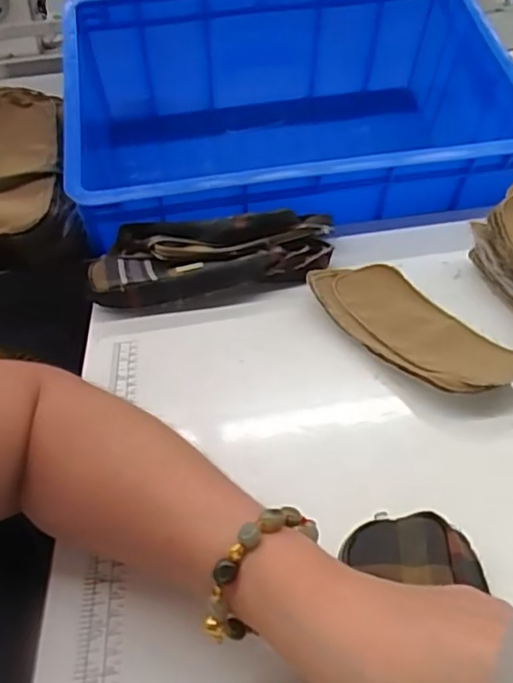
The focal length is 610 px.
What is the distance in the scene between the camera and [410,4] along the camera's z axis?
2.684 ft

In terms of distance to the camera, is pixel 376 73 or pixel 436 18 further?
pixel 376 73

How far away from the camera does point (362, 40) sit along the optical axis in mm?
862

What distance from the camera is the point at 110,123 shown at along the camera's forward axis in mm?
887

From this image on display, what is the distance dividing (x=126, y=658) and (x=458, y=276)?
0.425 metres

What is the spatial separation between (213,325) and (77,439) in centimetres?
23.7

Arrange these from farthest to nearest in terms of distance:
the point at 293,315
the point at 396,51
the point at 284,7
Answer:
the point at 396,51, the point at 284,7, the point at 293,315

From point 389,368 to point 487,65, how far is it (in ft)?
1.652

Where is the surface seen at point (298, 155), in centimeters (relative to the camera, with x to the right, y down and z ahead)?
(6.4, -28.5, 92.1)

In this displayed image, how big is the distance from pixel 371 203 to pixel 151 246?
0.251 metres

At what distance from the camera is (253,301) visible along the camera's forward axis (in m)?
0.569

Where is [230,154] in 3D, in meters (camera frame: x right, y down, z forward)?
(-0.039, -0.280, 0.898)

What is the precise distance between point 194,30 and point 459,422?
0.646 metres

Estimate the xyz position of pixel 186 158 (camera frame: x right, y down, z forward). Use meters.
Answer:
(-0.105, -0.277, 0.907)

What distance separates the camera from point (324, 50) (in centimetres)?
87.6

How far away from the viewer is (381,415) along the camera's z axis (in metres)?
0.451

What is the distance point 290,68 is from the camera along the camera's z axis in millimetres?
875

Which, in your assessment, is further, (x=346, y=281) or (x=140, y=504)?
(x=346, y=281)

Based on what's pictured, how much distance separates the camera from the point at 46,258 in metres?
0.665

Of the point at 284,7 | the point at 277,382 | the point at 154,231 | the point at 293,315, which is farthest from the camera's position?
the point at 284,7

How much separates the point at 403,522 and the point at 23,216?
0.469 m

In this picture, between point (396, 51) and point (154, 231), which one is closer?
point (154, 231)

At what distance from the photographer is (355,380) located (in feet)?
1.546
